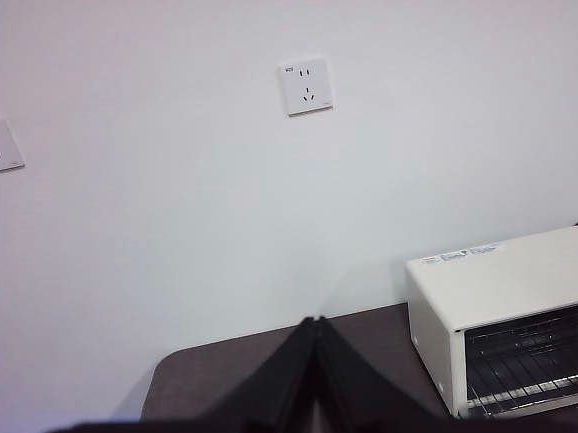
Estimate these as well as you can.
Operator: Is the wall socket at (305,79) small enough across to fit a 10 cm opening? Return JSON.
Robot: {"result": true}
